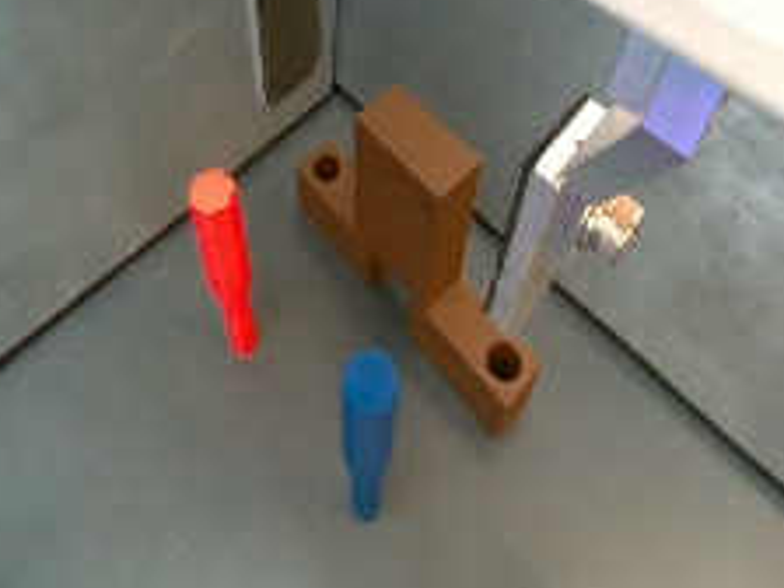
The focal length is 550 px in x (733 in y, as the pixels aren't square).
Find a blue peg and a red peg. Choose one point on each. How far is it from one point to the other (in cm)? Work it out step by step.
Blue peg: pixel (369, 428), depth ≈ 21.4 cm
Red peg: pixel (225, 260), depth ≈ 27.4 cm
Gap across the image ≈ 8.7 cm
Depth gap = 27.4 - 21.4 = 6.0 cm
Straight-line distance = √(gap across the image² + depth gap²) = √(8.7² + 6.0²) = 10.6 cm
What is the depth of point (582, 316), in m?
0.346
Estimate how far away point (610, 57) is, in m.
0.335
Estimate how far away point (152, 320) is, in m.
0.345
